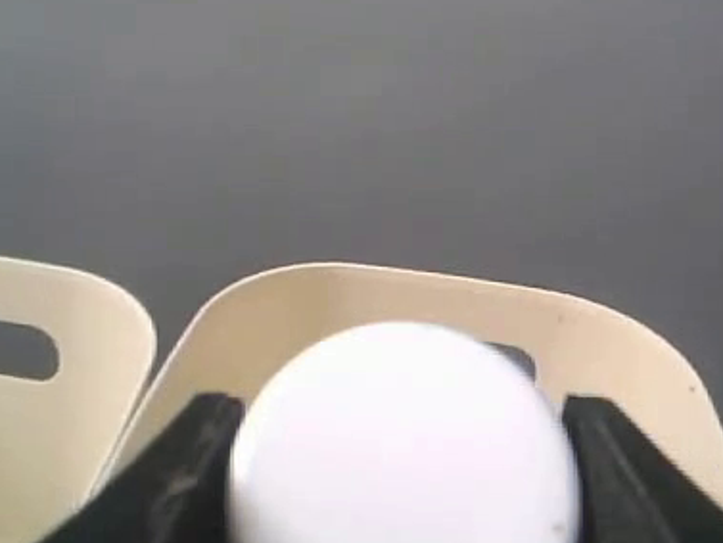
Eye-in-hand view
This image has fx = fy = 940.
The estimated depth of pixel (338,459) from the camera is 10.1 cm.
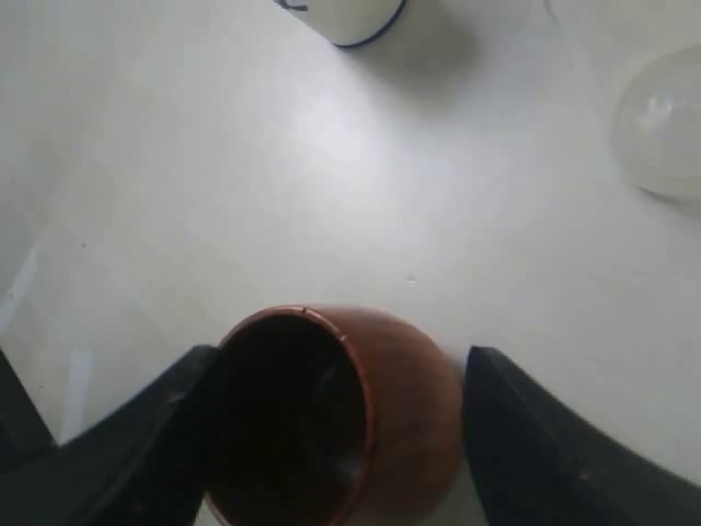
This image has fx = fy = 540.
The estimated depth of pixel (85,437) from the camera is 8.0 cm.
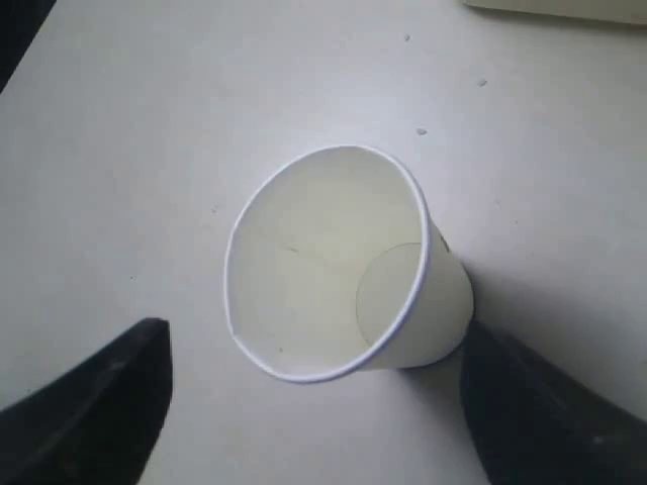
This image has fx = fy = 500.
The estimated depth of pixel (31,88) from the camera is 52.7 cm.
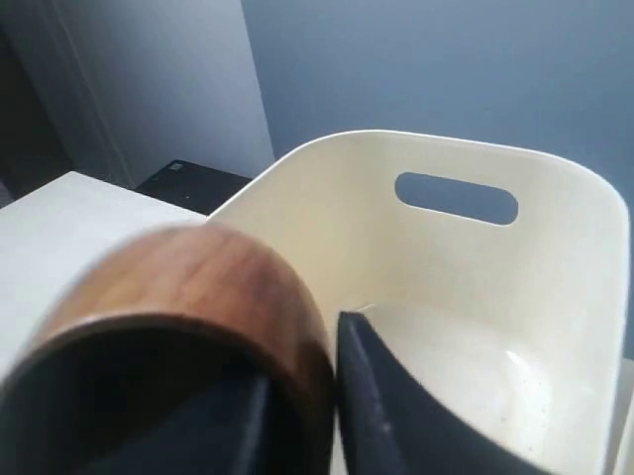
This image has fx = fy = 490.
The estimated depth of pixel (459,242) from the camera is 32.3 cm.
